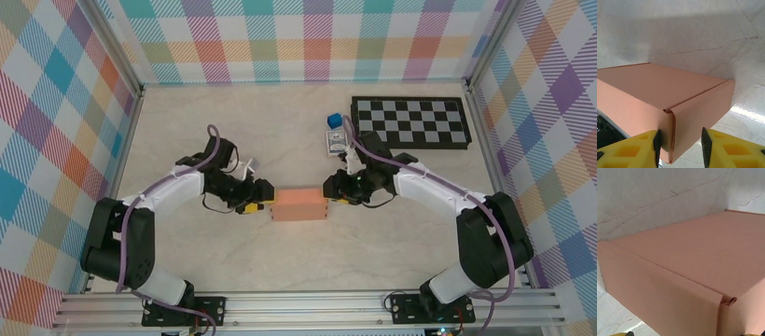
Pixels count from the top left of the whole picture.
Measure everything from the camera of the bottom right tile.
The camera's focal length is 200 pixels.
measured depth of the surface at (x=622, y=172) (meters) = 0.135
the box at (x=718, y=257) observed depth (meters) = 0.106
depth gap the surface at (x=719, y=240) vs the surface at (x=753, y=307) (meters) = 0.043
viewer distance to the surface at (x=753, y=293) (meters) = 0.081
camera range to the surface at (x=645, y=263) (meters) = 0.101
Euclidean the surface at (x=645, y=263)–the box at (x=718, y=257) (meters) = 0.038
dist the surface at (x=719, y=240) to the surface at (x=753, y=307) (meters) = 0.054
distance the surface at (x=599, y=332) to the surface at (x=622, y=172) (meters) = 0.119
